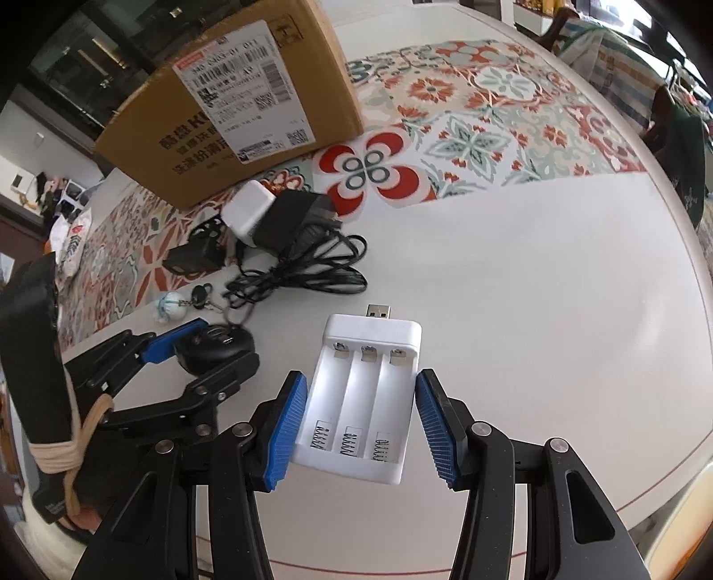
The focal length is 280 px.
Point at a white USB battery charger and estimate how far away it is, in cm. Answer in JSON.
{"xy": [360, 399], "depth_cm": 11.7}
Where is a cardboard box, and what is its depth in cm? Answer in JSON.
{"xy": [154, 143], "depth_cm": 15.8}
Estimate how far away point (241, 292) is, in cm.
18.1
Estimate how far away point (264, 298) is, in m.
0.190
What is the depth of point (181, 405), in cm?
10.9
